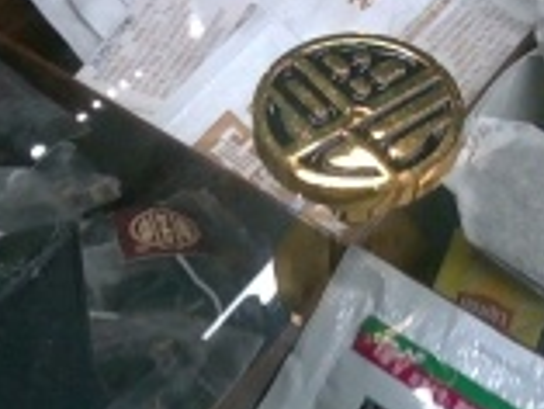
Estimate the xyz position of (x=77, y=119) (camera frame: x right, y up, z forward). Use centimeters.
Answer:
(-4.3, 1.9, 18.0)

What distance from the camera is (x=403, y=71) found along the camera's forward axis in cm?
12.0

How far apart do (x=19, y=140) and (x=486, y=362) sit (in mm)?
115

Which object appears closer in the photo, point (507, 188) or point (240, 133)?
point (507, 188)

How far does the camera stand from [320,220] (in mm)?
151

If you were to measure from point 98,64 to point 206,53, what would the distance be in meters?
0.028

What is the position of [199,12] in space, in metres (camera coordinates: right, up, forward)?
(-0.019, 0.054, 0.217)

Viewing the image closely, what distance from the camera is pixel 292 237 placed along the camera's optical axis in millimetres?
152

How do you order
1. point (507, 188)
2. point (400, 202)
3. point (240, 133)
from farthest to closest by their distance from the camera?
1. point (240, 133)
2. point (507, 188)
3. point (400, 202)

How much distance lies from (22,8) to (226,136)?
7.1cm

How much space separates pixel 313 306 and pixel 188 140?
2.38 inches

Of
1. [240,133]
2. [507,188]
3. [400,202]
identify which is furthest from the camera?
[240,133]

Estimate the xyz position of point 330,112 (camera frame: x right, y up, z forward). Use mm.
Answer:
(9, 14, 116)

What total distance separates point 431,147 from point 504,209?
46 millimetres

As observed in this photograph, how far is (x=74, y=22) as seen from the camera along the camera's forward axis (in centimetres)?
21.9

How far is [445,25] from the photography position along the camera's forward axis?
0.216 m

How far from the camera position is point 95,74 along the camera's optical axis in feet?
0.681

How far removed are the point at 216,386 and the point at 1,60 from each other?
0.104m

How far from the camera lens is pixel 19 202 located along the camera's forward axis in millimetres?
168

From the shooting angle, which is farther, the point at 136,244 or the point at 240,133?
the point at 240,133

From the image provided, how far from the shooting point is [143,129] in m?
0.170

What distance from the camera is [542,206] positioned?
0.498 feet

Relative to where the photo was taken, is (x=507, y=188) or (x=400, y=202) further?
(x=507, y=188)
